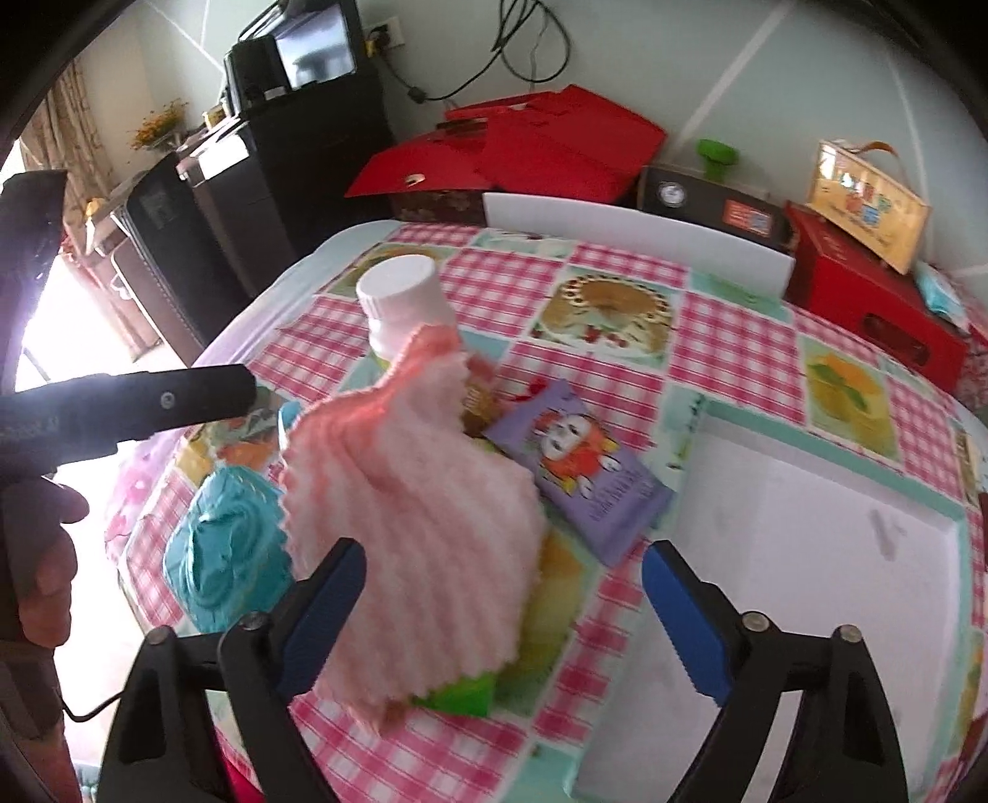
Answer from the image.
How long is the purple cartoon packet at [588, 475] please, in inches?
It measures roughly 4.1 inches.

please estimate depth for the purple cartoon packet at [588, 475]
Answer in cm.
Roughly 20.8 centimetres from the viewpoint.

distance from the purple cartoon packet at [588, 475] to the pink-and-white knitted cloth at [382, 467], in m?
I'd say 0.111 metres.

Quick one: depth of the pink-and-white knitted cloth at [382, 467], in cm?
Depth: 17.3 centimetres.

